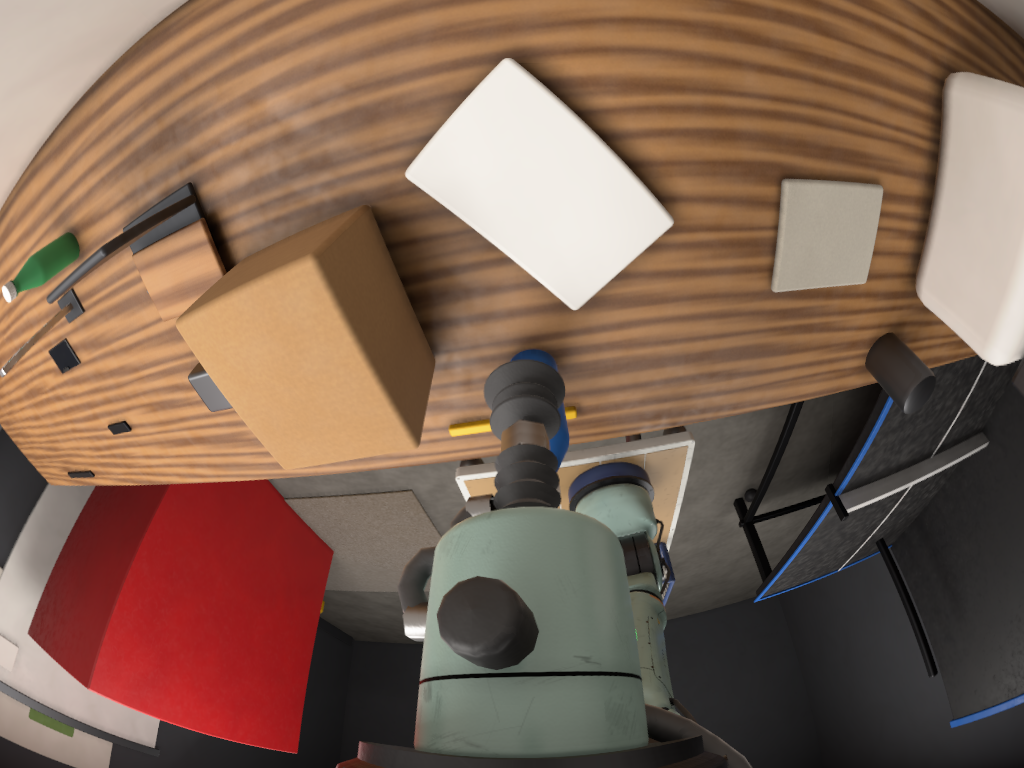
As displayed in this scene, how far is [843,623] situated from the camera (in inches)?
105.18

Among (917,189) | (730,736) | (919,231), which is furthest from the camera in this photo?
(730,736)

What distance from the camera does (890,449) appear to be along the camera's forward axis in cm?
116.3

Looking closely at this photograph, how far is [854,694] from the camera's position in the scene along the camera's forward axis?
2.182 meters

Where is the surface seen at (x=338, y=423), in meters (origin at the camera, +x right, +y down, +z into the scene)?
(-0.202, 0.046, 0.446)

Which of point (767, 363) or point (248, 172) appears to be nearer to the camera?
point (248, 172)

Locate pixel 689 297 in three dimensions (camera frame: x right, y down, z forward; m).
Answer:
(0.260, -0.127, 0.551)

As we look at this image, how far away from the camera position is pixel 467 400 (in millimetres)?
667

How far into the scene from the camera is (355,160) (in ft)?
1.375

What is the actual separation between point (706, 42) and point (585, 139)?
0.694 ft

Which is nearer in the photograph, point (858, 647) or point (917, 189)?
point (917, 189)

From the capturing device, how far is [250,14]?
272 mm

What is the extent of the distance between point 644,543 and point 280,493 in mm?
2623

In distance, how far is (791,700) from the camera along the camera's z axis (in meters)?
3.099

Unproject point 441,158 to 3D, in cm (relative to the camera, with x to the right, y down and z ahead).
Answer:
(-7.7, -24.7, 39.7)

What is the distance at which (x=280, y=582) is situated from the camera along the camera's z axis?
7.172ft

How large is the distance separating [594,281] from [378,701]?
6042 mm

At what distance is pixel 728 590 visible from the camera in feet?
13.050

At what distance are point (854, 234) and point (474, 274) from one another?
1.962ft

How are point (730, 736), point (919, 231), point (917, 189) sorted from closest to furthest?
point (917, 189) < point (919, 231) < point (730, 736)

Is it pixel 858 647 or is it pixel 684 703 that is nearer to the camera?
pixel 858 647

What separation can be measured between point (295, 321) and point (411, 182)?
0.221 m

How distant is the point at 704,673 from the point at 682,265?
5.412 meters
